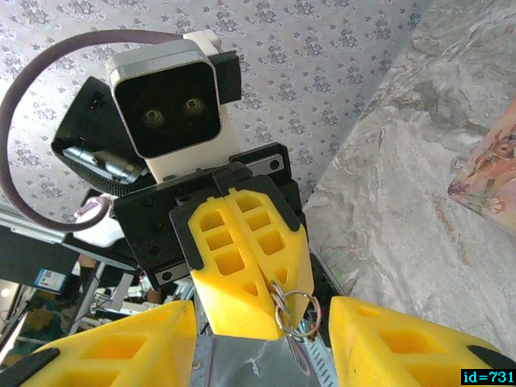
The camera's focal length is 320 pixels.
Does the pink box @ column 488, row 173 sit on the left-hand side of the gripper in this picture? no
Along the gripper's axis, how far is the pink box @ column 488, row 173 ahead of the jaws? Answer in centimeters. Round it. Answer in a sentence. The approach depth from the fingertips to the pink box @ column 488, row 173 is about 22 centimetres.
